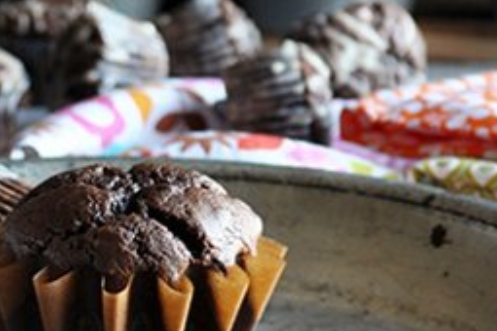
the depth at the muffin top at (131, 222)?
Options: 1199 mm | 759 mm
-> 759 mm
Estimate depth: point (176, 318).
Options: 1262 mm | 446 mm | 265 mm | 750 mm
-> 750 mm
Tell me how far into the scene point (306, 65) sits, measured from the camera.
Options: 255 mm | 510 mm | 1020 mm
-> 1020 mm
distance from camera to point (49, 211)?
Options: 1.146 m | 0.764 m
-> 0.764 m
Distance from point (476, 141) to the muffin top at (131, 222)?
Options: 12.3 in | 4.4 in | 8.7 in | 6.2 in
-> 8.7 in
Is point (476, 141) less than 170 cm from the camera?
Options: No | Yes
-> Yes
